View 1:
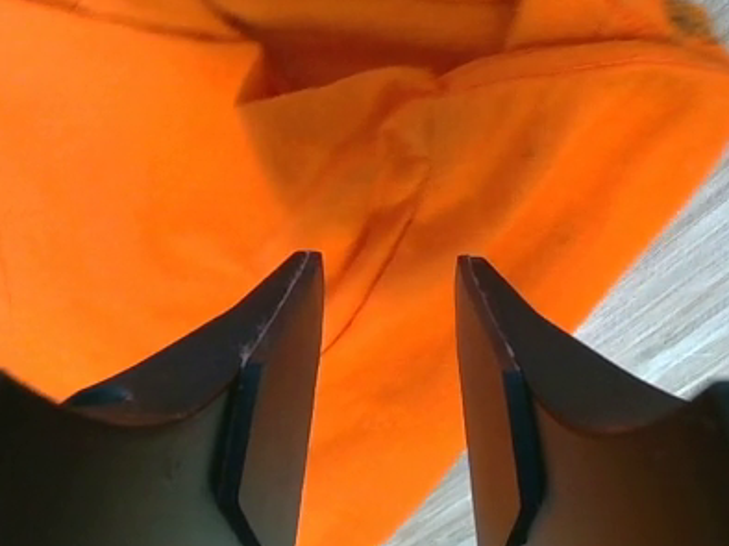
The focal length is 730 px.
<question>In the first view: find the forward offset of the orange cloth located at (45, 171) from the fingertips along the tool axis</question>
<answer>5.7 centimetres</answer>
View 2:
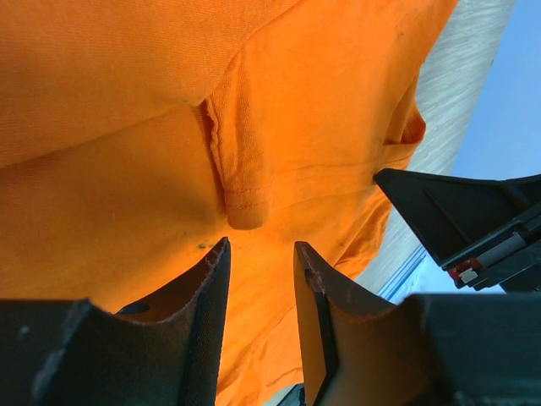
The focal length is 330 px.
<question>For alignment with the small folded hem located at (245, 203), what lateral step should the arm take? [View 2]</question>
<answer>Left by 0.8 centimetres</answer>
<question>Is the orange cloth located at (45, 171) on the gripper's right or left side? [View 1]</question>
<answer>Left</answer>
